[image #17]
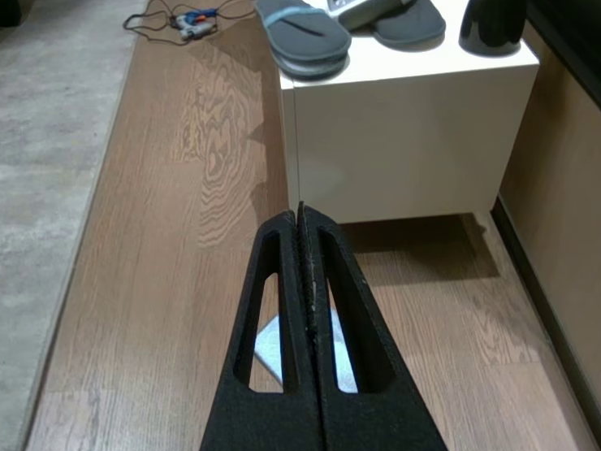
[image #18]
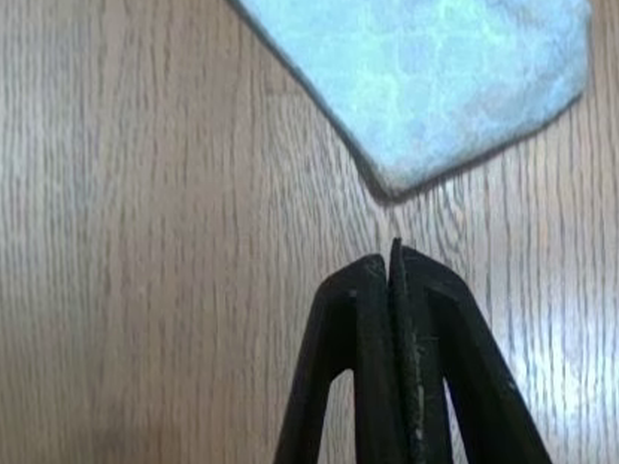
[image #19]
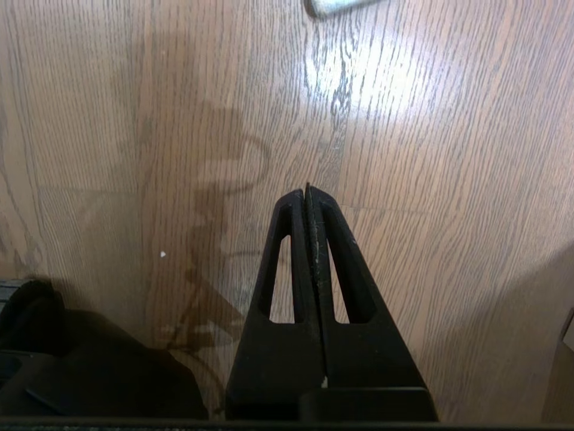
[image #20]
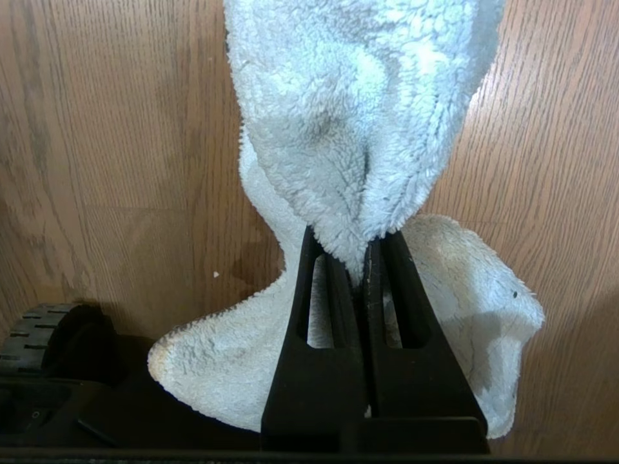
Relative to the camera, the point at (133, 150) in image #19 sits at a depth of 46.4cm.
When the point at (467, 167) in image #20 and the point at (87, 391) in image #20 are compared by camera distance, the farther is the point at (467, 167) in image #20.
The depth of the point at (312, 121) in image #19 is 46.1cm.
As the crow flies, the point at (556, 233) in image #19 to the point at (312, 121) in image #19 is 35.8cm.
